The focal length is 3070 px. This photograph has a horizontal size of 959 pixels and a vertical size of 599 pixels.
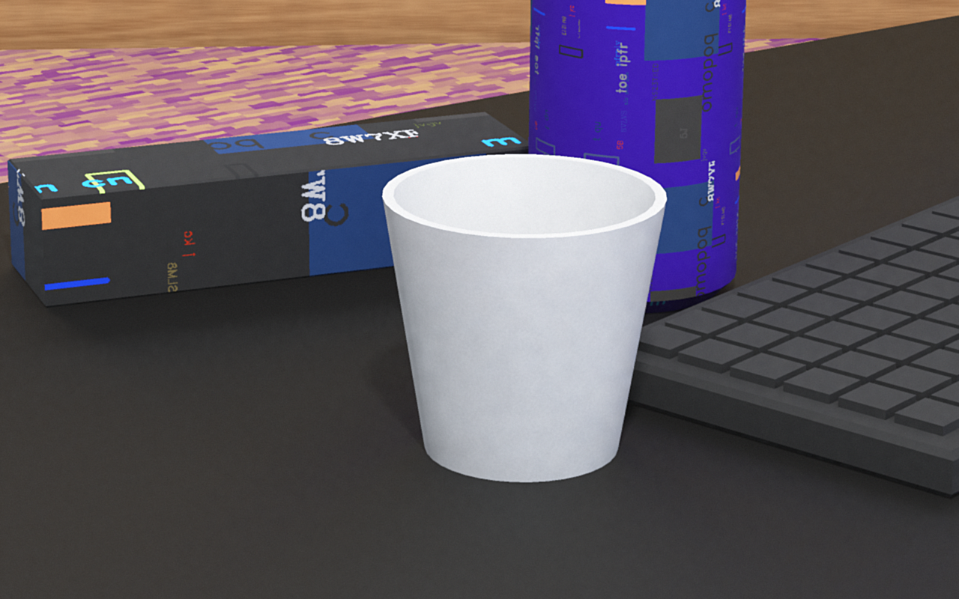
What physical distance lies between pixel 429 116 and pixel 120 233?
0.809ft

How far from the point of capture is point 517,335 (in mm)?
837

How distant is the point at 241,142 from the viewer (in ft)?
3.43

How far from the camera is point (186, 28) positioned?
12.382 ft

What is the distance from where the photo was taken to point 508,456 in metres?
0.86

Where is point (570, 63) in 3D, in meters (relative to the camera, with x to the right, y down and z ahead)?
(0.029, -0.075, 0.971)

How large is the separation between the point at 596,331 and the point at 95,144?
2574 millimetres

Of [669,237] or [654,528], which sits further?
[669,237]

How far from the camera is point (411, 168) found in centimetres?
102.9

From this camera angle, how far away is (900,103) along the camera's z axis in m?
1.24

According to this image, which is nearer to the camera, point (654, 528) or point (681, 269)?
point (654, 528)

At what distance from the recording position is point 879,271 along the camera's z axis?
0.98 meters

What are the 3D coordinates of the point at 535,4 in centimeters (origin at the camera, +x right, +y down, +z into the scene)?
(1.8, -9.4, 98.2)

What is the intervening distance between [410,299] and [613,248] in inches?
2.39

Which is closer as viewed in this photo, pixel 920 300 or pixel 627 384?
pixel 627 384

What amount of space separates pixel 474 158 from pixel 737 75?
0.418 ft

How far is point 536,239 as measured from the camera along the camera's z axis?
0.82m
